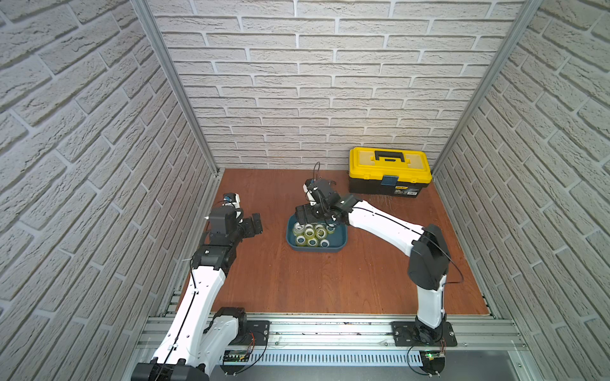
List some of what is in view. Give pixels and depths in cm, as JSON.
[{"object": "yellow black toolbox", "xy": [403, 172], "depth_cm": 100.4}, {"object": "aluminium base rail", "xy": [352, 335], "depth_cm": 76.9}]
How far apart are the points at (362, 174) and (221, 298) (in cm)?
73.9
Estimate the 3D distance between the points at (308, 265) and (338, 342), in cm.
27.7
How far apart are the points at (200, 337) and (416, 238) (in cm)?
48.4
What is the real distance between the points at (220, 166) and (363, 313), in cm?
99.8
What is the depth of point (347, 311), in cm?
80.8
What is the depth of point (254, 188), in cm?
115.6
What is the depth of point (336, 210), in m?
0.629
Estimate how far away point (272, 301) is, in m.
0.822
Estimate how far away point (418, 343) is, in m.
0.739
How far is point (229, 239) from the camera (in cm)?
57.2
